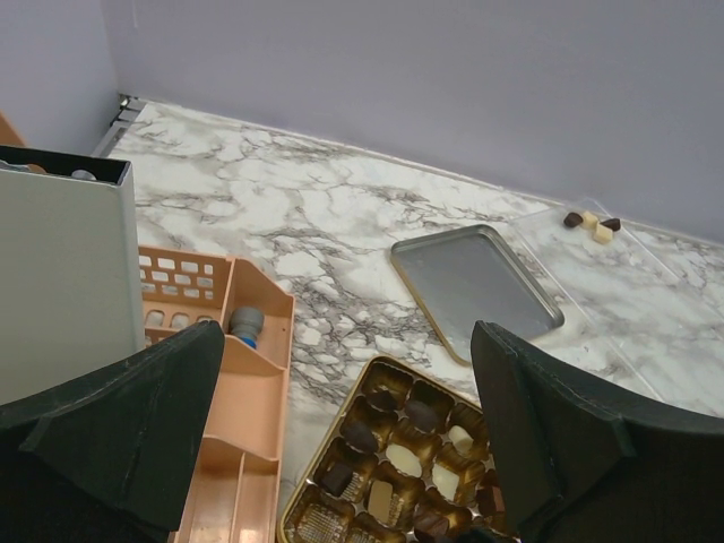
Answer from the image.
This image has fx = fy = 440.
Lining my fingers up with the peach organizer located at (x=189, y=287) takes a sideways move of 16.6 centimeters left.
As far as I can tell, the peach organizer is 43.5 centimeters from the camera.
